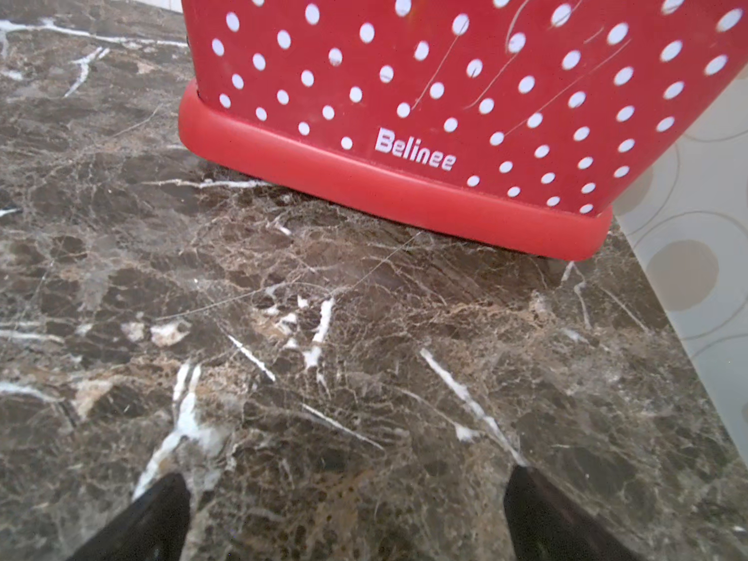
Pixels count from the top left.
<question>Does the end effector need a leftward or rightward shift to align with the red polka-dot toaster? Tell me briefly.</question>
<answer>Right, that's it.</answer>
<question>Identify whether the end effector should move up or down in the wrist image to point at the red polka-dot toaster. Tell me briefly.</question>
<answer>Up.</answer>
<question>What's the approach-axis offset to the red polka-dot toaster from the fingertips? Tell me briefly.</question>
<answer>Roughly 11.7 centimetres.</answer>
